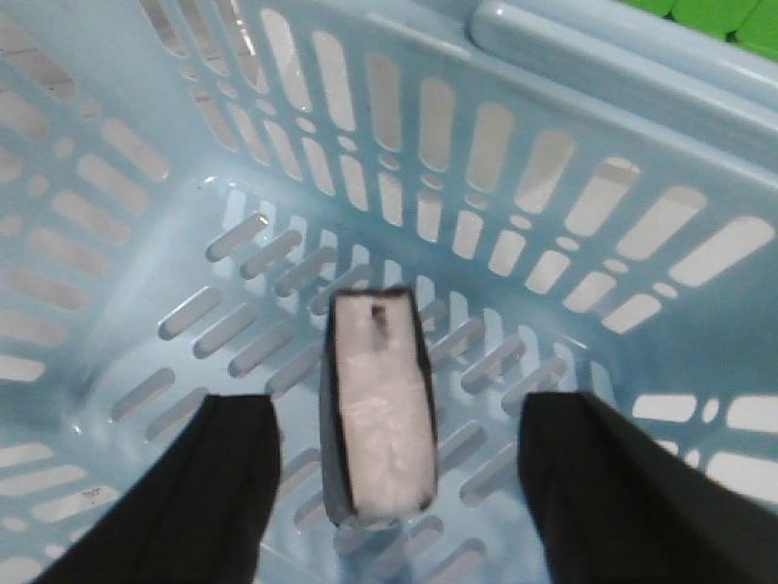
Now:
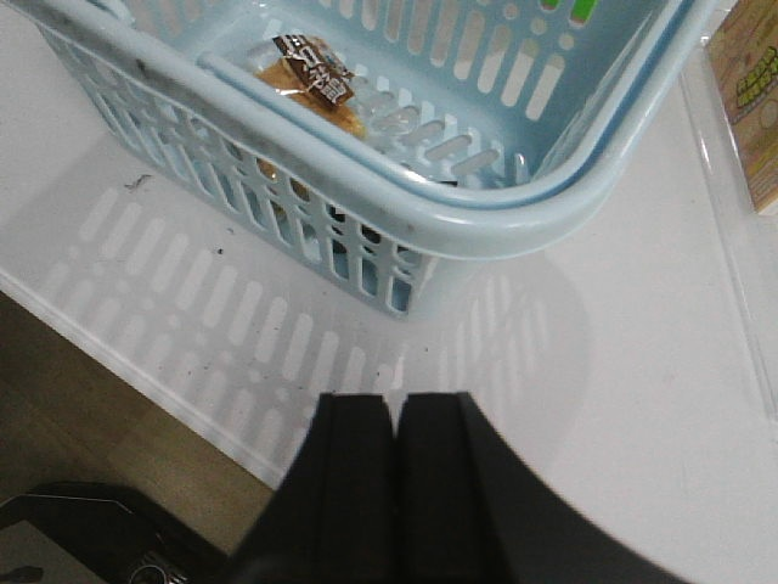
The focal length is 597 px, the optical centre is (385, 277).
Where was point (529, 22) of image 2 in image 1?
[599, 261]
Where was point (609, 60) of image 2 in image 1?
[746, 360]
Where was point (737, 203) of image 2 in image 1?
out of view
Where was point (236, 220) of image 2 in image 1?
hidden
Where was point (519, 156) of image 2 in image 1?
[596, 366]
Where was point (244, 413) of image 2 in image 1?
out of view
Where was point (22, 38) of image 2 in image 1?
out of view
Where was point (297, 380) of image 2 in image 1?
out of view
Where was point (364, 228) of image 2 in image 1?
out of view
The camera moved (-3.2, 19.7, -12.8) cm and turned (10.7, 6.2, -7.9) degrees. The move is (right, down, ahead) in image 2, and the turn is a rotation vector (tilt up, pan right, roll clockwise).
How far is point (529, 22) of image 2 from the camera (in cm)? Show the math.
In image 1: (599, 261)
Lens distortion: small
Corrected for the turn = (599, 261) rotated by (-10.7, -6.2, 7.9) degrees = (524, 397)
Parallax in y = 397 - 22 = 375 px
Pixels from centre = 397 - 277 = 120 px
Depth = (focal length · move down - pixels from centre · move ahead) / parallax = (597 · 19.7 - 120 · (-12.8)) / 375 = (11760.9 - (-1536)) / 375 = 13296.9 / 375 = 35.5 cm
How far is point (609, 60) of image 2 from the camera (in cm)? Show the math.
In image 1: (746, 360)
Lens distortion: small
Corrected for the turn = (746, 360) rotated by (-10.7, -6.2, 7.9) degrees = (657, 515)
Parallax in y = 515 - 60 = 455 px
Pixels from centre = 515 - 277 = 238 px
Depth = (focal length · move down - pixels from centre · move ahead) / parallax = (597 · 19.7 - 238 · (-12.8)) / 455 = (11760.9 - (-3046.4)) / 455 = 14807.3 / 455 = 32.5 cm
